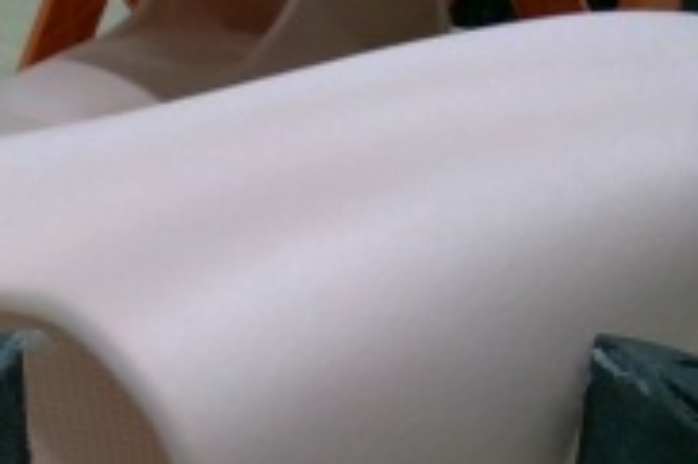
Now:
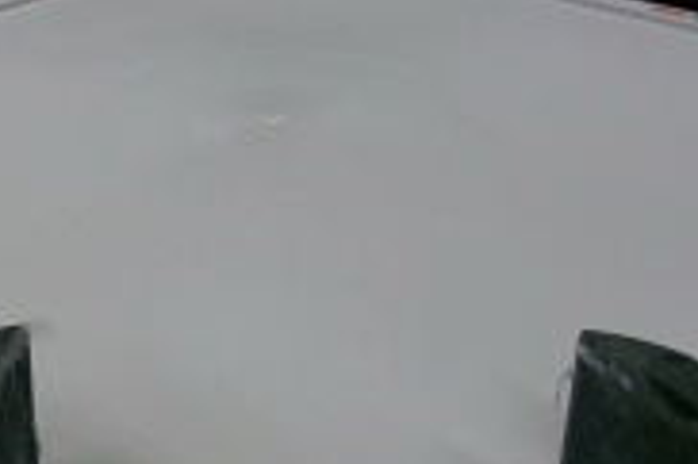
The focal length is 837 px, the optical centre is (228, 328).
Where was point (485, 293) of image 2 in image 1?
out of view
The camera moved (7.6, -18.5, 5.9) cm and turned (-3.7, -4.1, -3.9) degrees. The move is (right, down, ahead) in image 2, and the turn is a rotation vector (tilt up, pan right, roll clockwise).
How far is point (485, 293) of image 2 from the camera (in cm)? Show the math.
Same point in image 1: out of view, so can't triangulate
Depth ≈ 15.3 cm
